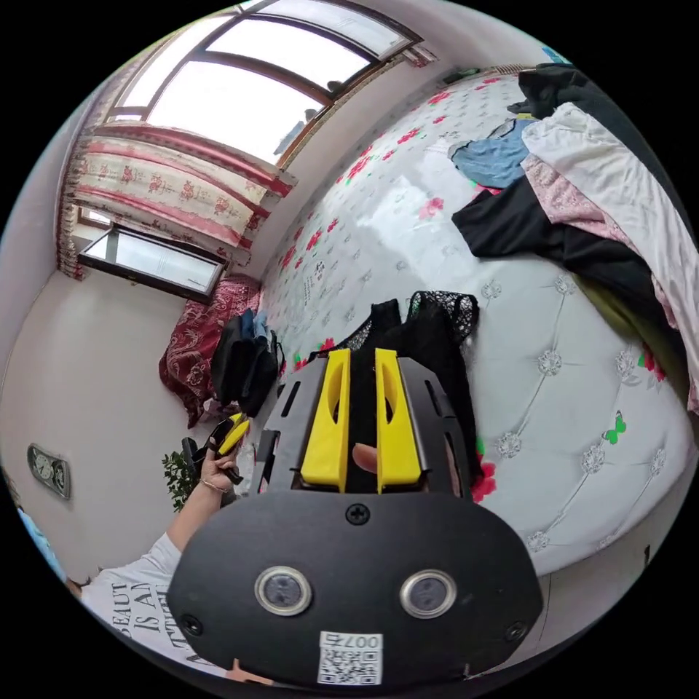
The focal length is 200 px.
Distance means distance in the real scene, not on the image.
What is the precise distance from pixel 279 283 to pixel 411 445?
141.9 cm

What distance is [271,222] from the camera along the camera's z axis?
4.706ft

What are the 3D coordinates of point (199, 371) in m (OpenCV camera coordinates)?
(-1.067, 0.100, 1.215)

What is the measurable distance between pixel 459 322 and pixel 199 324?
1.745 m

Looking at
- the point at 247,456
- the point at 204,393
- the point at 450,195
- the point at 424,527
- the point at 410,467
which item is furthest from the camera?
the point at 204,393

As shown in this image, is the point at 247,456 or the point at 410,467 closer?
the point at 410,467

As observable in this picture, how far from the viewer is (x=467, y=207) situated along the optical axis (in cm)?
32.8

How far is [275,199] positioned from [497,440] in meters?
1.862

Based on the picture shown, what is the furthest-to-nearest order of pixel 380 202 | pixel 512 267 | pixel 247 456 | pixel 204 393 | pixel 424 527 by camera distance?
pixel 204 393 > pixel 247 456 > pixel 380 202 > pixel 512 267 > pixel 424 527

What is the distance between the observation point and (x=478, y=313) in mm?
293

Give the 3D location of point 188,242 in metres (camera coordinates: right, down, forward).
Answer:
(-1.354, -0.961, 1.237)

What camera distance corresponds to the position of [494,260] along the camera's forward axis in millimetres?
284

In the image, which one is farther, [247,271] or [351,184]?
[247,271]

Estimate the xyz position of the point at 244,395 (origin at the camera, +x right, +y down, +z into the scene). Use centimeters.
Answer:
(-49.5, 17.4, 87.1)

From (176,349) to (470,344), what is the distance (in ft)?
5.683

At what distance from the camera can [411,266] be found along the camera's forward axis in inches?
17.35

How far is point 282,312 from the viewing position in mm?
1072

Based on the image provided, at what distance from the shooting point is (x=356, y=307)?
564 millimetres

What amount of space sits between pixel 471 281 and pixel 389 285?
208 mm

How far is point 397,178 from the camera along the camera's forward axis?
59.3 centimetres

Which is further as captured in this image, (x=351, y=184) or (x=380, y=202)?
(x=351, y=184)

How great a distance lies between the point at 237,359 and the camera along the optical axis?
763mm

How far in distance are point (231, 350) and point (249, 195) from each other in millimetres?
1333
